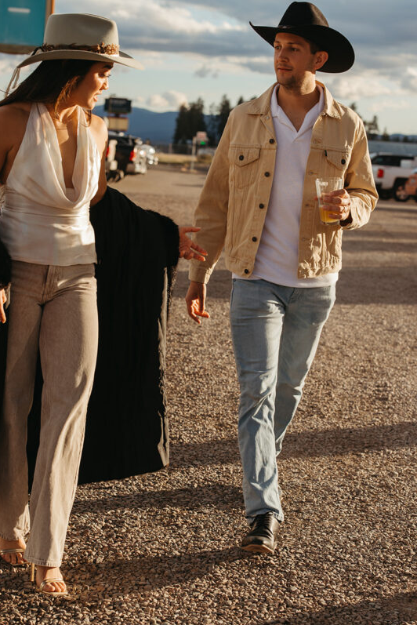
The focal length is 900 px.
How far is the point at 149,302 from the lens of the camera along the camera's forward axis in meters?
3.64

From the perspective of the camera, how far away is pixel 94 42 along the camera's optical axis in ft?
10.5

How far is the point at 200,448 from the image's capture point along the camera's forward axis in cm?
500

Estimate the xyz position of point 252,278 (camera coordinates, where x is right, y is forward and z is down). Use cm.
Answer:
(19, 388, -14)

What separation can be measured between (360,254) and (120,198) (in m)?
13.1

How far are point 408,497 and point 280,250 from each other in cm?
151

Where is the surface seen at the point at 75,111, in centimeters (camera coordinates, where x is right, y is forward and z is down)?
(-48, 325, -73)

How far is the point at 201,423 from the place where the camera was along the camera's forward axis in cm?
545

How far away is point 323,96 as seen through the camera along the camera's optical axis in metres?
3.95

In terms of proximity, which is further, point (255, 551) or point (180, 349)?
point (180, 349)

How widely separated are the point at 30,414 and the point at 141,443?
0.48 m

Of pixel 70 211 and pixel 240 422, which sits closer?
pixel 70 211

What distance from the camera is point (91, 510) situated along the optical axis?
404cm

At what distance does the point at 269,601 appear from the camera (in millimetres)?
3337

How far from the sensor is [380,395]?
6438mm

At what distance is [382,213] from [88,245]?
25747 mm

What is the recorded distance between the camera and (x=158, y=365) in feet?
12.1

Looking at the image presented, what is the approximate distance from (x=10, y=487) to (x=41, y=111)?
1.38 m

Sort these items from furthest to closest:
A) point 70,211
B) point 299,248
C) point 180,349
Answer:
1. point 180,349
2. point 299,248
3. point 70,211

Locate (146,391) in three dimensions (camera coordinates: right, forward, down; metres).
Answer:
(-0.25, 3.68, 0.32)

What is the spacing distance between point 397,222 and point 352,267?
10.9 m

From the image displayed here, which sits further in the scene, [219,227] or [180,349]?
[180,349]

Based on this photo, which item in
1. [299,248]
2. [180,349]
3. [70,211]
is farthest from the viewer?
[180,349]
